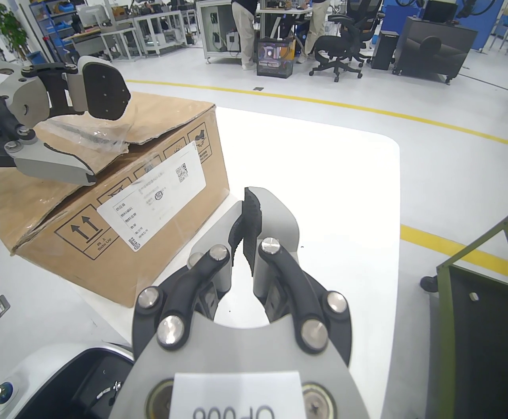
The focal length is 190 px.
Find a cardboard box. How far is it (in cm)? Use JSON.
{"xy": [52, 224], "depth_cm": 13.8}
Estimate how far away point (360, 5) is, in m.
2.102
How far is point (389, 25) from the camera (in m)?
2.709
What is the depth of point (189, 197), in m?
0.266
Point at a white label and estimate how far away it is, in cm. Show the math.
Position in the image: (140, 210)
Edges: (115, 231), (200, 166)
Size in pixels = sqrt((200 - 115)^2 + (231 - 166)^2) = 107 px
Physical size: about 12.6 cm
Depth = focal length * physical size / size in pixels = 190 * 12.6 / 107 = 22.4 cm
